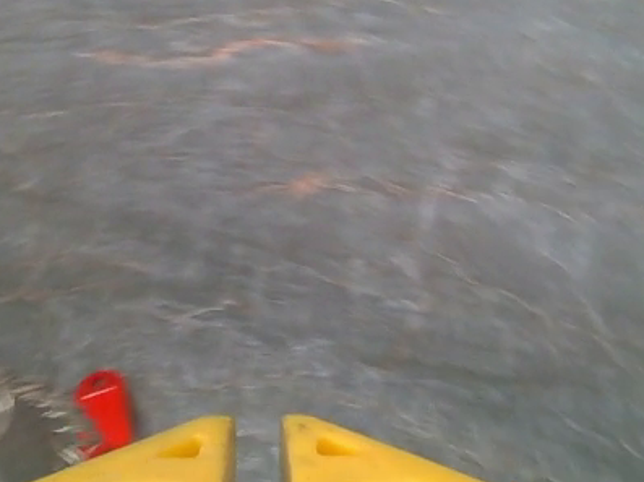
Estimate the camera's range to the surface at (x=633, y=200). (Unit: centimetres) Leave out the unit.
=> 30
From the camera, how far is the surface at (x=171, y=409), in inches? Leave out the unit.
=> 11
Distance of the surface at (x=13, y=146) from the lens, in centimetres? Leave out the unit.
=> 36
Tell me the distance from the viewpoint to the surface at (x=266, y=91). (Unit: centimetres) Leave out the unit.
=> 36
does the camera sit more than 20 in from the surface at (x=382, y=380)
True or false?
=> false
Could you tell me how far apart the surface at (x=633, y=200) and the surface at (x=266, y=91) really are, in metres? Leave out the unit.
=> 0.19
